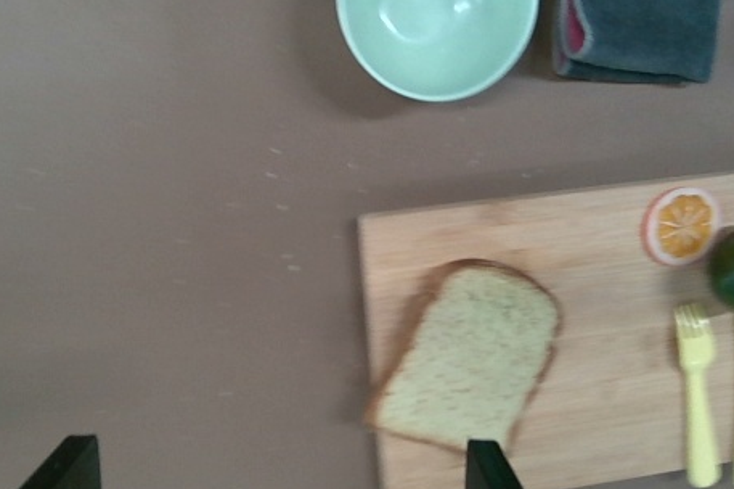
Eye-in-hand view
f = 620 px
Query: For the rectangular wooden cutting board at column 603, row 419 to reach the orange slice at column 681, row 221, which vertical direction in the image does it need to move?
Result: Up.
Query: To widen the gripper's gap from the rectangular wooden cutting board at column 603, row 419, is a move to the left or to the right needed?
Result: Left.
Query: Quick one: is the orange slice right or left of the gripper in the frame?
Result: Right.
